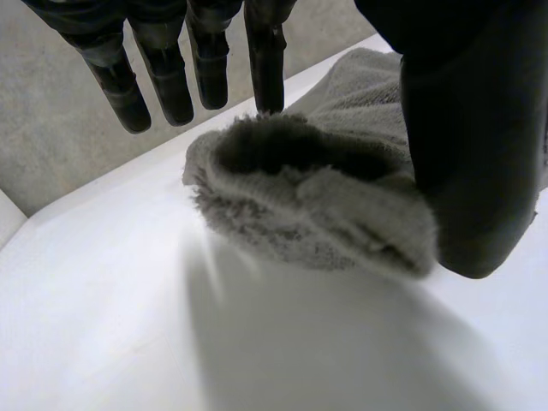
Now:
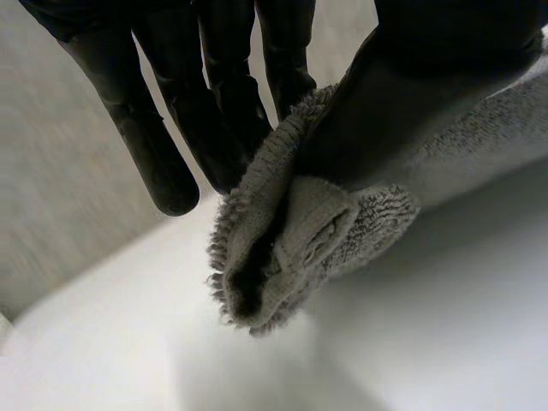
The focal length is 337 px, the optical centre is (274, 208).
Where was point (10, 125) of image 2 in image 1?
[14, 24]
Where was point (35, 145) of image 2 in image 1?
[40, 49]
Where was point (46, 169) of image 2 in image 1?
[52, 75]
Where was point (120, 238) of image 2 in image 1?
[124, 151]
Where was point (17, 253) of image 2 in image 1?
[30, 155]
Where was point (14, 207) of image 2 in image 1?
[24, 110]
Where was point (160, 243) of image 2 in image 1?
[157, 158]
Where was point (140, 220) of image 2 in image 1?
[144, 135]
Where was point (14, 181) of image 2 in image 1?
[23, 84]
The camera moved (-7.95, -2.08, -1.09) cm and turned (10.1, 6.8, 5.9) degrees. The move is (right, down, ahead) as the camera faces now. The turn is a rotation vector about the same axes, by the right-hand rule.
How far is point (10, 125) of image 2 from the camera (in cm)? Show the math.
Same point in image 1: (14, 24)
Lens distortion: small
Without the rotation = (14, 24) rotated by (-10.1, -6.8, -5.9) degrees = (-49, 110)
Parallax in x = -49 − 10 = -59 px
Pixels from centre = -49 − 274 = -323 px
Depth = (focal length × move right − pixels from centre × move ahead) / parallax = (337 × (-7.95) − (-323) × (-1.09)) / (-59) = (-2679.15 − 352.07) / (-59) = -3031.22 / (-59) = 51.4 cm
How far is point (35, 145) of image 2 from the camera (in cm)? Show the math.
Same point in image 1: (40, 49)
Lens distortion: small
Without the rotation = (40, 49) rotated by (-10.1, -6.8, -5.9) degrees = (-21, 132)
Parallax in x = -21 − 35 = -56 px
Pixels from centre = -21 − 274 = -295 px
Depth = (focal length × move right − pixels from centre × move ahead) / parallax = (337 × (-7.95) − (-295) × (-1.09)) / (-56) = (-2679.15 − 321.55) / (-56) = -3000.7 / (-56) = 53.6 cm
